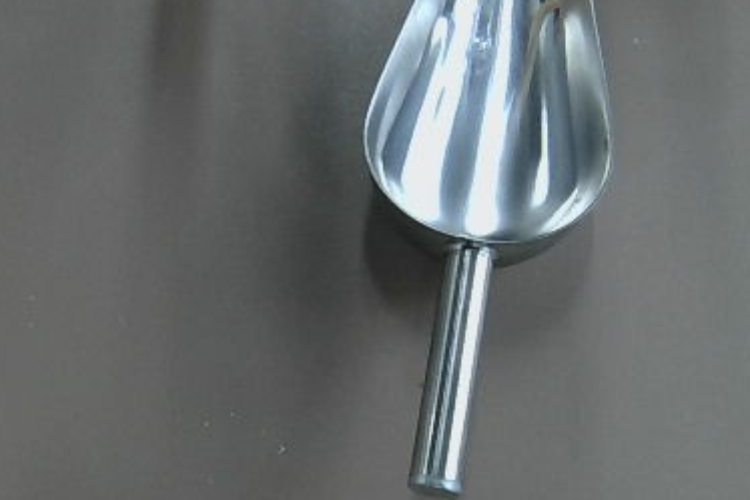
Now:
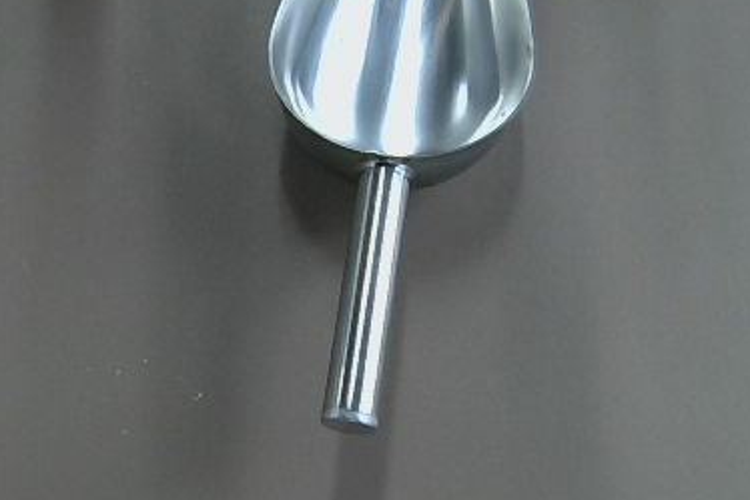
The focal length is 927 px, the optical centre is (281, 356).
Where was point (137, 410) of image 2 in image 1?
[223, 460]
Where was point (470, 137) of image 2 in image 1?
[548, 223]
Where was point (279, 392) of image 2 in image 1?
[357, 449]
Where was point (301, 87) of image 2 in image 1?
[392, 169]
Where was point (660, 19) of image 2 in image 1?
[725, 112]
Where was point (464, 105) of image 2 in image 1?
[543, 192]
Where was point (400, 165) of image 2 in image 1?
[484, 248]
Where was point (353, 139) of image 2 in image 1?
[440, 221]
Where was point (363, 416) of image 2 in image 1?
[448, 483]
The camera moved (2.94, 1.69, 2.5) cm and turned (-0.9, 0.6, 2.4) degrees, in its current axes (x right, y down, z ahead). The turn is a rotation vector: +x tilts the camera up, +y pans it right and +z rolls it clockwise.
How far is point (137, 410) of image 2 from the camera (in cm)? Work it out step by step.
Same point in image 1: (223, 460)
Lens distortion: small
Without the rotation = (223, 460) rotated by (0.9, -0.6, -2.4) degrees = (217, 448)
Parallax in x = 217 − 137 = 80 px
Pixels from centre = 217 − 281 = -64 px
Depth = (focal length × move right − pixels from centre × move ahead) / parallax = (927 × 2.94 − (-64) × 2.5) / 80 = (2725.38 − (-160)) / 80 = 2885.38 / 80 = 36.1 cm
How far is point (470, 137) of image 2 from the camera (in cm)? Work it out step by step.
Same point in image 1: (548, 223)
Lens distortion: small
Without the rotation = (548, 223) rotated by (0.9, -0.6, -2.4) degrees = (532, 198)
Parallax in x = 532 − 470 = 62 px
Pixels from centre = 532 − 281 = 251 px
Depth = (focal length × move right − pixels from centre × move ahead) / parallax = (927 × 2.94 − 251 × 2.5) / 62 = (2725.38 − 627.5) / 62 = 2097.88 / 62 = 33.8 cm
